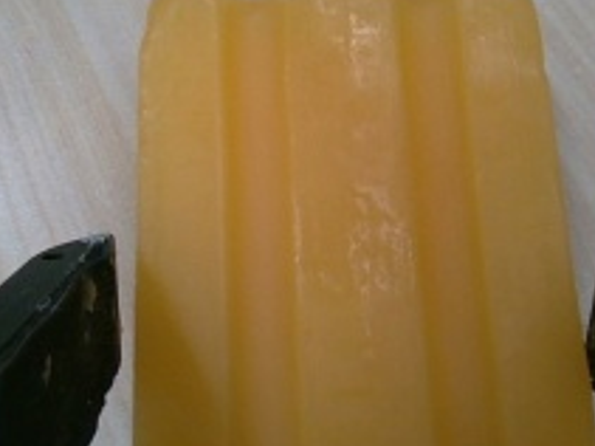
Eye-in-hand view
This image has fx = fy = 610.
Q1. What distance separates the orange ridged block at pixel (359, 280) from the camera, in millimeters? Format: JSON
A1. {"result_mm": 99}

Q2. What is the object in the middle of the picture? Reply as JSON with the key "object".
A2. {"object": "yellow-orange block with two lengthwise grooves"}

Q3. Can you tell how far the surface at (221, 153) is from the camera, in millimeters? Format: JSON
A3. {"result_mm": 104}

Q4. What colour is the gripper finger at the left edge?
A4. The gripper finger on the left is black.

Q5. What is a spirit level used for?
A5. Checking whether a surface is level or plumb

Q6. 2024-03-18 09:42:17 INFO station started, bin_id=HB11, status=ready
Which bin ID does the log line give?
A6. The bin ID in the log line is HB11.

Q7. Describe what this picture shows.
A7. A close-up of a grooved, slightly shiny block lying on a pale wood-grain surface, with dark gripper fingers at the left and right edges.

